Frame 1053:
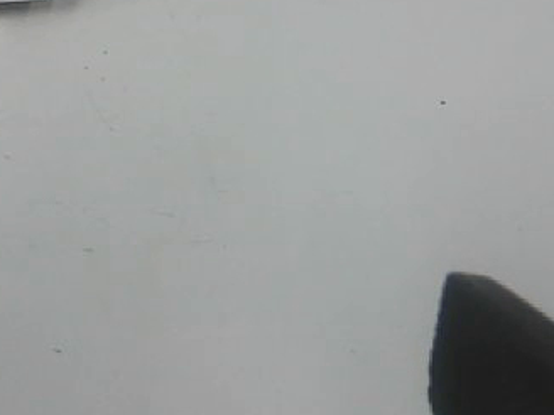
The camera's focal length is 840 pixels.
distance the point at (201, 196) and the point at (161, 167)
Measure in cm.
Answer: 3.0 centimeters
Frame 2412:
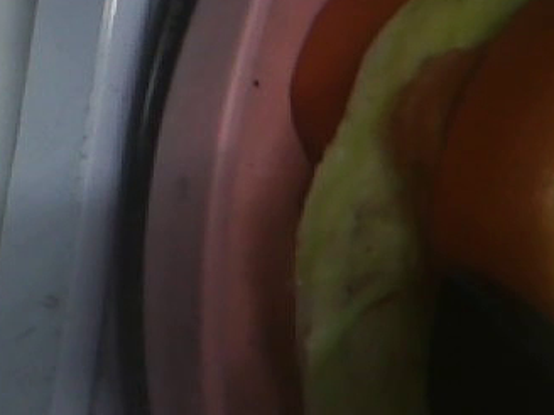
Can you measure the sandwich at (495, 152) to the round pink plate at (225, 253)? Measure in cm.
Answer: 5.0 centimeters
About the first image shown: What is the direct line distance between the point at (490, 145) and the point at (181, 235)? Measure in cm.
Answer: 17.1 centimeters
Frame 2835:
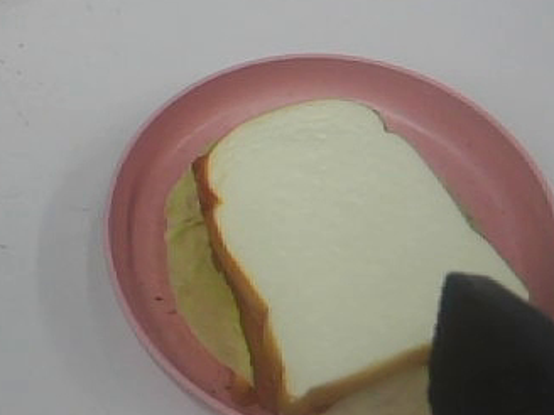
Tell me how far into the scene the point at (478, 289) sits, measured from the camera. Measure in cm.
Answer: 11.5 centimeters
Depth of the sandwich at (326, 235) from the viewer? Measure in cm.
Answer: 36.2 centimeters
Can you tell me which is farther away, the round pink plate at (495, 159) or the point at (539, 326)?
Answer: The round pink plate at (495, 159)
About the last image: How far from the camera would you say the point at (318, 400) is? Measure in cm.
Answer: 33.3 centimeters
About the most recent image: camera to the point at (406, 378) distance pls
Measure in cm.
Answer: 34.9 centimeters
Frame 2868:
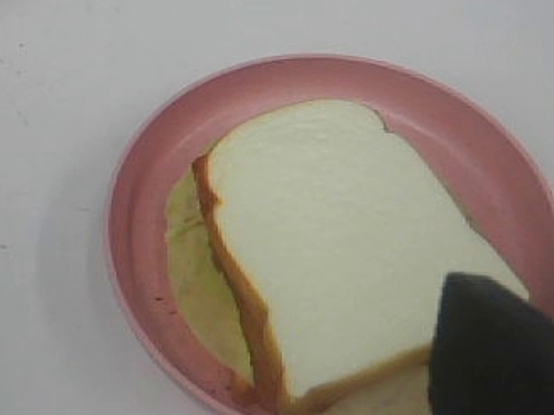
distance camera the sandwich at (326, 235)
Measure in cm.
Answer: 36.2 centimeters
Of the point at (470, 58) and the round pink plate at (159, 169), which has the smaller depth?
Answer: The round pink plate at (159, 169)
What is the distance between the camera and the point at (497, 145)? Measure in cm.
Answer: 42.8 centimeters
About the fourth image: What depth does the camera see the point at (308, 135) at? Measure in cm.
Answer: 39.3 centimeters
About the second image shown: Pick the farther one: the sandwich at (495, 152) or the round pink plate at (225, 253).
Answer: The sandwich
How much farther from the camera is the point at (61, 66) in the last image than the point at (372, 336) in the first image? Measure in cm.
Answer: 8.8 centimeters
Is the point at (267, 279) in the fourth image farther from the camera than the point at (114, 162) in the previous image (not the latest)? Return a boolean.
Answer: False
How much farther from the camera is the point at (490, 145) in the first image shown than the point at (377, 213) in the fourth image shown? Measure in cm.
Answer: 9.1 centimeters
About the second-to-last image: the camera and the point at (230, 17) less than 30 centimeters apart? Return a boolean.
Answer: False
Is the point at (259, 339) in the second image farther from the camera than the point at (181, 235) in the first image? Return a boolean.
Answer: False
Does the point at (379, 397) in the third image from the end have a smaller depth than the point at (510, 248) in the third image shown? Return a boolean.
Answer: True
